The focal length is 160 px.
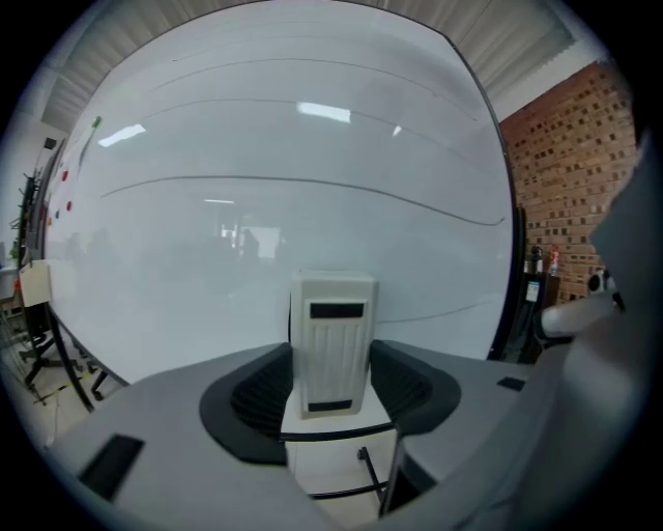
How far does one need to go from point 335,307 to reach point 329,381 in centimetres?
5.1

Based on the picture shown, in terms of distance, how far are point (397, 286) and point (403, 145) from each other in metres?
0.152

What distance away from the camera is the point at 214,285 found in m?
0.123

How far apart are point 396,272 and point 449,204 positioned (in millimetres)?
105

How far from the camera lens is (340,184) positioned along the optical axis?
13.2 cm

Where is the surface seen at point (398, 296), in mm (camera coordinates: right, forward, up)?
(67, 147, -32)

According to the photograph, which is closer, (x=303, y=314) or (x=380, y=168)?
(x=303, y=314)

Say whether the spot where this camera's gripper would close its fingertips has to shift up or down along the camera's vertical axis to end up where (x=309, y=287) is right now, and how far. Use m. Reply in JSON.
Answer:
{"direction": "up", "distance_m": 0.040}

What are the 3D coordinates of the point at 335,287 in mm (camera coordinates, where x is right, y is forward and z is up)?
(2, 89, -14)

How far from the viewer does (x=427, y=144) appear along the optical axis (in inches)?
5.56

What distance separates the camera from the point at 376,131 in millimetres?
133

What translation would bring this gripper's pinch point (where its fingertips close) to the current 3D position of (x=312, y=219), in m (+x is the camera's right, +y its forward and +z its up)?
(-0.024, 0.021, 0.092)

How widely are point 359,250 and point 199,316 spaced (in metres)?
0.168

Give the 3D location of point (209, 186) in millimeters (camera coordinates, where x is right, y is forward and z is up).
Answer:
(-114, 116, 73)

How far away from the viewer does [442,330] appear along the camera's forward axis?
0.153 metres

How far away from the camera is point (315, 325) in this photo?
0.274 feet

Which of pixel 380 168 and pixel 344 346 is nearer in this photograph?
pixel 344 346

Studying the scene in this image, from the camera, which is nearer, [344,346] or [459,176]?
[344,346]

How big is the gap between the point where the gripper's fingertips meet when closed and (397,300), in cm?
7.1

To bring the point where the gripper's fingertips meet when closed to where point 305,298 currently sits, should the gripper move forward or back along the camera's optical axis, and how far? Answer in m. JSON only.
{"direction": "back", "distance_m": 0.026}

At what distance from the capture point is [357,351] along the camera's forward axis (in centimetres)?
9.0

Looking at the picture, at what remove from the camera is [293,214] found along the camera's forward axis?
129 mm

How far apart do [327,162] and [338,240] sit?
7.4 cm

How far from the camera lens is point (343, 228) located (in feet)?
0.444

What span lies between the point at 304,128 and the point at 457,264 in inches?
8.78
